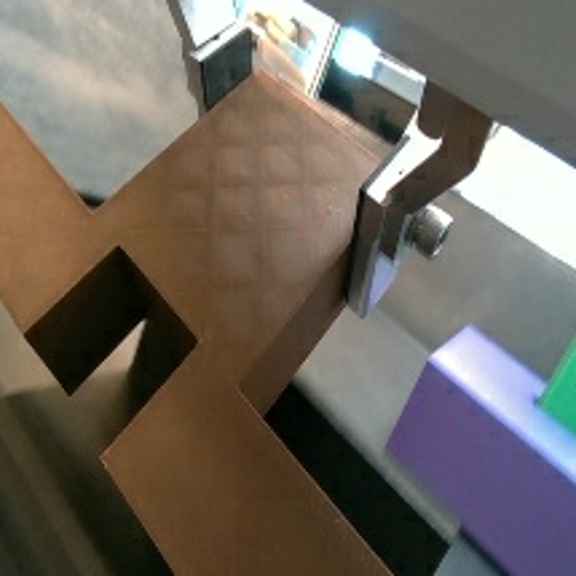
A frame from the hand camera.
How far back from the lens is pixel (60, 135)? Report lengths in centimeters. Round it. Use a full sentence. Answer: In camera coordinates, pixel (60, 135) has a depth of 28 centimeters.
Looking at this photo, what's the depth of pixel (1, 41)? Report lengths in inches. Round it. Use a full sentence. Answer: The z-distance from the camera to pixel (1, 41) is 10 inches.
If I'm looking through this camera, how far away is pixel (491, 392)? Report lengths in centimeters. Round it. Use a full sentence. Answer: From the lens, pixel (491, 392) is about 25 centimeters away.
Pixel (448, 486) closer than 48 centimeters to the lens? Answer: Yes
